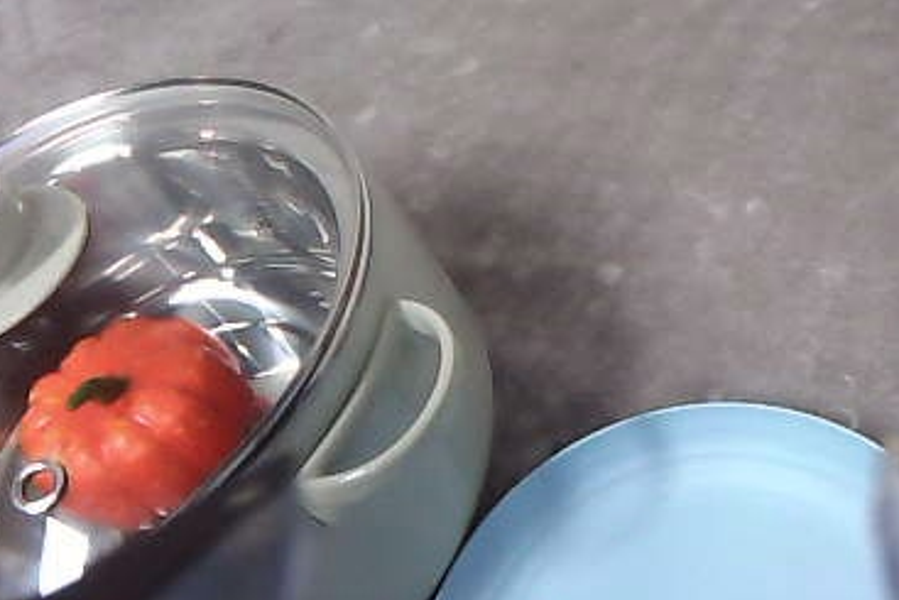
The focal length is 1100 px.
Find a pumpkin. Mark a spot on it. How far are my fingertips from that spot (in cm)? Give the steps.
Where the fingertips would meet: pixel (589, 481), depth ≈ 13.4 cm
Pumpkin: pixel (148, 405), depth ≈ 38.5 cm
Forward = object depth - fingertip depth = 38.5 - 13.4 = 25.1 cm
Right of the fingertips ≈ -15.4 cm
Down from the fingertips ≈ 2.2 cm
Distance = sqrt(forward^2 + right^2 + down^2) = sqrt(25.1^2 + (-15.4)^2 + 2.2^2) = 29.5 cm
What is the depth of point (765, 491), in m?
0.41
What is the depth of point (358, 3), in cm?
71.2
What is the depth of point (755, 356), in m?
0.45
